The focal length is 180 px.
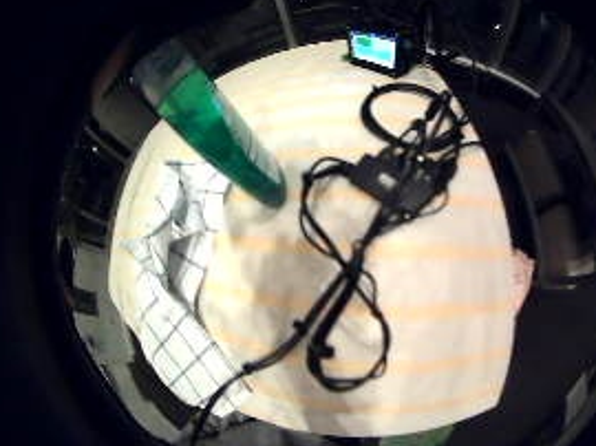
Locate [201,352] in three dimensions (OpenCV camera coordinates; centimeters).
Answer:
(-15.0, 18.1, 19.6)

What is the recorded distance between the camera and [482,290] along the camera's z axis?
0.119m

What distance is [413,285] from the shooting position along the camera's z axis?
0.154m

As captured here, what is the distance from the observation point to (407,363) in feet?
0.429

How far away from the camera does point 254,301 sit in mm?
207

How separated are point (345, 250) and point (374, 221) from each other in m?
0.045

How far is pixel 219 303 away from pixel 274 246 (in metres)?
0.117

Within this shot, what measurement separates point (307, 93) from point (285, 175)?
18.6cm

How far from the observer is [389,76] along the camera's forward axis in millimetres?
239

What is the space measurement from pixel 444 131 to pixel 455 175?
8.2 cm

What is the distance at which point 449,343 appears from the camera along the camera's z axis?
118 mm

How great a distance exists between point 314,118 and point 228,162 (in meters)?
0.186

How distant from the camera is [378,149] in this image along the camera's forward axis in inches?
8.13

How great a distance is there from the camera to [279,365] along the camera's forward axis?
0.178 meters

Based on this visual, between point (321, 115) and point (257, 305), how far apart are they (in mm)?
287

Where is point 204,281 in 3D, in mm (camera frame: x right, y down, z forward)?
(-144, 85, 243)

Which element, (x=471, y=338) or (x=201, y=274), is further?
(x=201, y=274)

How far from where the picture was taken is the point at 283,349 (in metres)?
0.170

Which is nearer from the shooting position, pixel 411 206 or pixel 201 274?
pixel 411 206

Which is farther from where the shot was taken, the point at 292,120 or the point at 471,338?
the point at 292,120

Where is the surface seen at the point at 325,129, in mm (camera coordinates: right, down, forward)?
(36, -139, 243)
